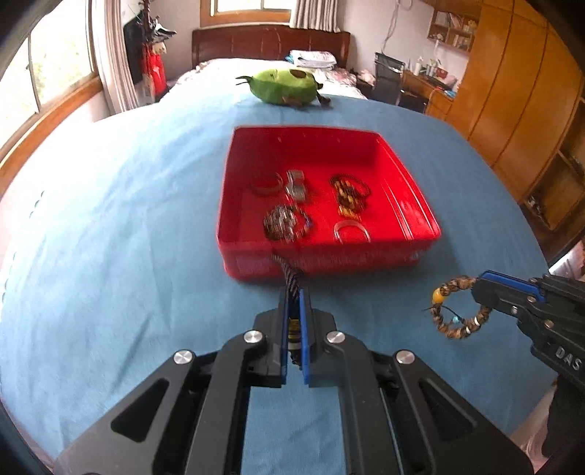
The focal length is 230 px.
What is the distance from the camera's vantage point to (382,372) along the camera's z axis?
0.213 feet

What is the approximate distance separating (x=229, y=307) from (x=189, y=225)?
13.1 cm

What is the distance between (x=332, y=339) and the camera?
0.076 m

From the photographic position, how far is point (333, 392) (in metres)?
0.188

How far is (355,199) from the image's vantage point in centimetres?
33.4

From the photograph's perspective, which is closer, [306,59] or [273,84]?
[273,84]

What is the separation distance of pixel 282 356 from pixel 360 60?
3132mm

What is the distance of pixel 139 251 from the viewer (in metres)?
0.254

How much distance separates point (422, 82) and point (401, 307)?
2.660 meters

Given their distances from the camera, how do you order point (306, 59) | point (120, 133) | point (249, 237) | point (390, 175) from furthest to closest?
point (306, 59) → point (120, 133) → point (390, 175) → point (249, 237)

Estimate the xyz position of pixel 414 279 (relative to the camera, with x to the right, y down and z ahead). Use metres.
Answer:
(0.162, 0.053, 0.270)

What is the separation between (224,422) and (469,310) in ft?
1.144

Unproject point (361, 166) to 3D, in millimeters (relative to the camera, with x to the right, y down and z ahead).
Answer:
(128, -139, 396)

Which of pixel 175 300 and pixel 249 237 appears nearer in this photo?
pixel 175 300

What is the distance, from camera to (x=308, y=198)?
334mm

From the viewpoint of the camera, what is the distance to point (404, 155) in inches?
17.45

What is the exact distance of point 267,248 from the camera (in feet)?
0.690

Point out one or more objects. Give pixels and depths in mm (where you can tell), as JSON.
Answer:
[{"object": "dark braided cord necklace", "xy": [291, 277]}, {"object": "brown beaded bracelet", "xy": [459, 310]}, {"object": "red tray", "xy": [414, 204], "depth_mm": 284}, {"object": "green plush toy", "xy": [284, 85], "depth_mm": 478}]
